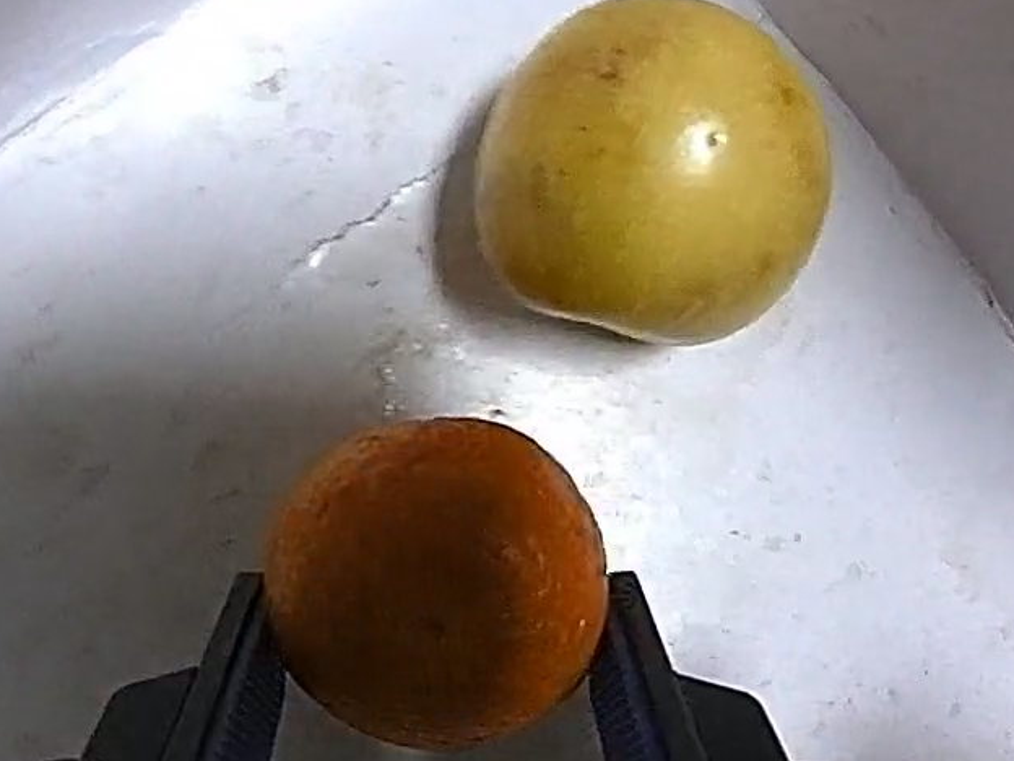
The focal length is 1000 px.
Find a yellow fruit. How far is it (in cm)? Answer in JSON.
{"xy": [655, 156], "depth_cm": 10.2}
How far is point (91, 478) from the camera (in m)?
0.131
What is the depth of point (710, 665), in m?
0.136
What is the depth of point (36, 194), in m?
0.136
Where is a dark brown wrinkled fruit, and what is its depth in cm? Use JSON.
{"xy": [437, 560], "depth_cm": 9.4}
